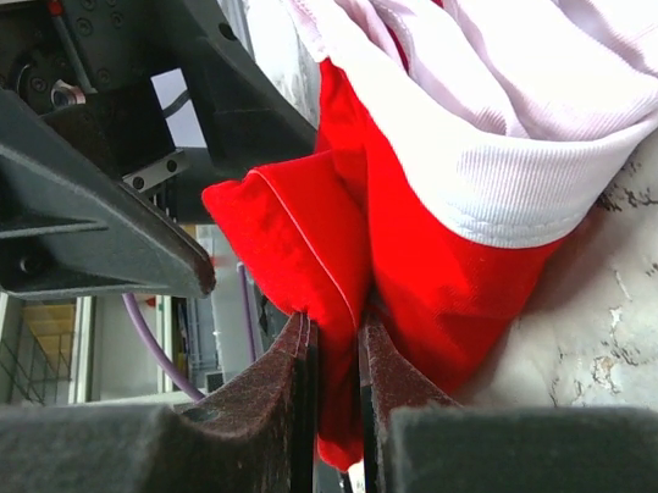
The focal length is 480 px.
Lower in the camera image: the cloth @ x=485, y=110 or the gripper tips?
The gripper tips are lower in the camera image.
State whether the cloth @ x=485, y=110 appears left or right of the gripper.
My answer: right.
